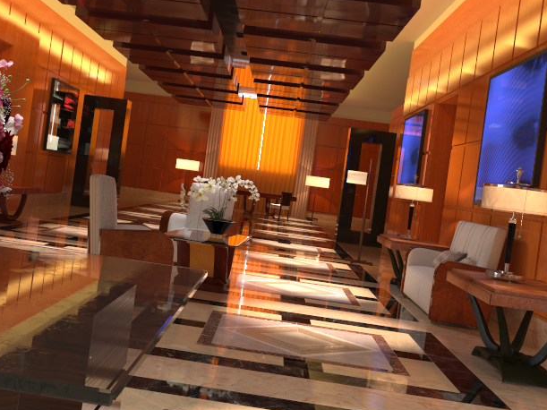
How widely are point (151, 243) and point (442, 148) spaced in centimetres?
758

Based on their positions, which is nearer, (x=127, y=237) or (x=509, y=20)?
(x=127, y=237)

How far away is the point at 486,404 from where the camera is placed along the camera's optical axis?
4608 mm

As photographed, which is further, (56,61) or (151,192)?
(151,192)

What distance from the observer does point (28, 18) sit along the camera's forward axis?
13400mm

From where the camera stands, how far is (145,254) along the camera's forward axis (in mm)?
5857

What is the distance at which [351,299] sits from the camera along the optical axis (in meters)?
8.25

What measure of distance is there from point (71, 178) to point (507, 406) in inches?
573

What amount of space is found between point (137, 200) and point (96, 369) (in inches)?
938

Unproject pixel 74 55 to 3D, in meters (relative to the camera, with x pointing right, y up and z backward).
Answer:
(-4.27, 3.22, -16.68)

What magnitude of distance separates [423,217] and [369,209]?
16430 mm

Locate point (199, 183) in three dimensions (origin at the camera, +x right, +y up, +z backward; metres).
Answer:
(-0.74, 0.21, -7.86)

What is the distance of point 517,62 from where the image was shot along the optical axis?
8.32 meters

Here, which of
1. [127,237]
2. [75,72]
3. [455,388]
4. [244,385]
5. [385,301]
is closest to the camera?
[244,385]

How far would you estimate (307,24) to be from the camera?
10.8 meters

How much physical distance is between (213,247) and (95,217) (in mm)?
1513

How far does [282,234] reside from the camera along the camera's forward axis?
57.5ft

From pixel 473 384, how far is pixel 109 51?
16777mm

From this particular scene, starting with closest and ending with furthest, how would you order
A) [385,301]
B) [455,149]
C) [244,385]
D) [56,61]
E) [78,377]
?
[78,377] < [244,385] < [385,301] < [455,149] < [56,61]

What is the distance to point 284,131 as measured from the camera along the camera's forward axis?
94.3 ft

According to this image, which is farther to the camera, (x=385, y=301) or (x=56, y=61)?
(x=56, y=61)

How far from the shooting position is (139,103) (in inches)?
1136

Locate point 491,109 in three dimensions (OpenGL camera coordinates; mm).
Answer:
(2372, 1048, -8903)
